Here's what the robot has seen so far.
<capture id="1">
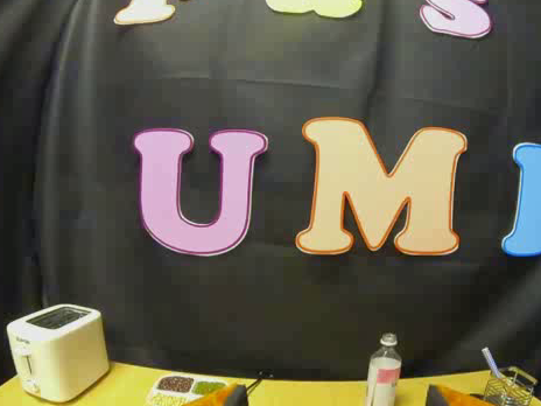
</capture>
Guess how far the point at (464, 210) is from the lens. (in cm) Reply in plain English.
72.3 cm from the camera.
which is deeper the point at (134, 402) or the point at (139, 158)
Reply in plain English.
I'd go with the point at (139, 158).
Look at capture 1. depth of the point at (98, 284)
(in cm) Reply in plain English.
That's 81.1 cm.
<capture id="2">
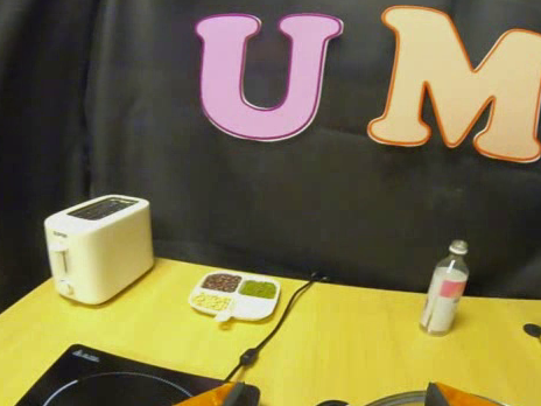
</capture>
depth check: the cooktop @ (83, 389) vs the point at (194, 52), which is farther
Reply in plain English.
The point at (194, 52) is the more distant one.
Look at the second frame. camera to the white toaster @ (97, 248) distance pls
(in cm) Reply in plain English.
Looks like 59.8 cm.
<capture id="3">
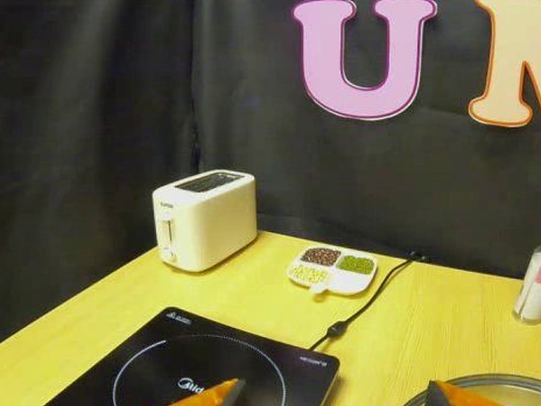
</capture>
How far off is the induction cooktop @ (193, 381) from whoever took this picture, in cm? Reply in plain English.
35.4 cm.
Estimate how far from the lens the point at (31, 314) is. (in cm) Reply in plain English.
The point at (31, 314) sits about 63.9 cm away.
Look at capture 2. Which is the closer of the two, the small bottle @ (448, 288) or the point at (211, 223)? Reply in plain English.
The nearer one is the small bottle @ (448, 288).
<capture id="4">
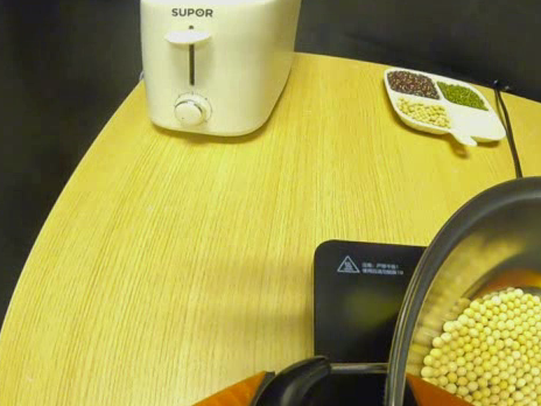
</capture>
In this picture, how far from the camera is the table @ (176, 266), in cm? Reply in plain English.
The depth is 28.5 cm.
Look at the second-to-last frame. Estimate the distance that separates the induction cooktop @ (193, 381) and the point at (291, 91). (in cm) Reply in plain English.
About 67.3 cm apart.
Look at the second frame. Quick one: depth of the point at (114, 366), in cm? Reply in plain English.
That's 37.9 cm.
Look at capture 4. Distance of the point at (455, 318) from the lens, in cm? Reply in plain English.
Roughly 17.2 cm from the viewpoint.
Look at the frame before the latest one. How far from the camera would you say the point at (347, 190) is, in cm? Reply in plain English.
Somewhere near 79.6 cm.
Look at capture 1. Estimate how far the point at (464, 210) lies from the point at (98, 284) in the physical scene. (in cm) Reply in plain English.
Best guess: 86.2 cm.
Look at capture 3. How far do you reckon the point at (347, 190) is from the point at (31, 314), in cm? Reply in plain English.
About 75.1 cm.
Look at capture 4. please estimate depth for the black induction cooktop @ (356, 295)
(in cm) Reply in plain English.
It's about 21.6 cm away.
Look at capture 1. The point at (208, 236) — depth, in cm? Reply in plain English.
The point at (208, 236) sits about 77.6 cm away.
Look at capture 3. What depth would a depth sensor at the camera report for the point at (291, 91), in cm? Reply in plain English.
Roughly 79.5 cm from the viewpoint.
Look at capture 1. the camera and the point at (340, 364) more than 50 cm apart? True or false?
true
